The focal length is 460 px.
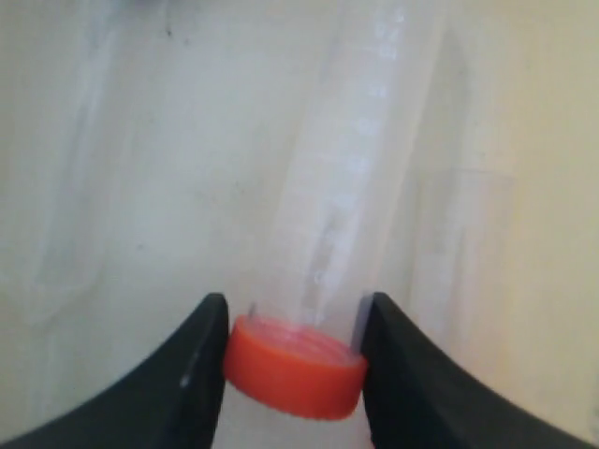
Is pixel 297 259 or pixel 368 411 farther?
pixel 297 259

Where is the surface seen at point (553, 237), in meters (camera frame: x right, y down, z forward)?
(0.088, 0.011, 0.161)

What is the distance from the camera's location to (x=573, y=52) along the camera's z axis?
0.17 metres

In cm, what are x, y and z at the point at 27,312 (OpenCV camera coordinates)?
(-8.1, 3.2, 14.0)

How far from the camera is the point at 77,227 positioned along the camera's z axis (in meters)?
0.14

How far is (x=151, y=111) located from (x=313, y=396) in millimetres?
101

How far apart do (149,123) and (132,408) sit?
0.326ft

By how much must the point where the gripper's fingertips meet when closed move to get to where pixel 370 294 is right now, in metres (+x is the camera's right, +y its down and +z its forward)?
(0.024, -0.003, 0.031)

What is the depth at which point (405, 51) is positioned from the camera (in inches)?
6.07

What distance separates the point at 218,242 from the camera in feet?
0.48

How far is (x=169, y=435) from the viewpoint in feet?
0.21

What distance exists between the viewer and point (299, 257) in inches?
5.85

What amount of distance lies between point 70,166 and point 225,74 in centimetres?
5.6

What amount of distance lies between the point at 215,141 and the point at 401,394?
96 mm

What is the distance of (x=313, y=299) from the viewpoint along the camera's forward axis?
0.489 feet

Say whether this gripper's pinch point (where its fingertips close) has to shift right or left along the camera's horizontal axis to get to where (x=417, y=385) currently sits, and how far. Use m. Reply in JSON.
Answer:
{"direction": "right", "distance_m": 0.021}

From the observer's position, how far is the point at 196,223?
14.7 cm

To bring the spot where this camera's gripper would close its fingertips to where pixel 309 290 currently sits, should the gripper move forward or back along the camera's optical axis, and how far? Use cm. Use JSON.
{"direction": "forward", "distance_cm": 2.9}

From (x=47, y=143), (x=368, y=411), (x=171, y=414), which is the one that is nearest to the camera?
(x=171, y=414)

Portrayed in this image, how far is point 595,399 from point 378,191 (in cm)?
10.4

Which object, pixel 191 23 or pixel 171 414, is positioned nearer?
pixel 171 414

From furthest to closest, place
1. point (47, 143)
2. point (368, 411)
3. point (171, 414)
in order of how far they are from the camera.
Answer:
point (47, 143)
point (368, 411)
point (171, 414)

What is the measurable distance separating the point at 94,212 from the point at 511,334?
0.465ft

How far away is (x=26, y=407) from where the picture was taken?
0.14 meters

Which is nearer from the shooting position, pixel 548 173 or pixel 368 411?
pixel 368 411

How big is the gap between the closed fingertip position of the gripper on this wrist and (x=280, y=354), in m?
0.03

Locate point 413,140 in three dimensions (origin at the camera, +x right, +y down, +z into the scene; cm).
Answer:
(3.9, -2.2, 15.5)
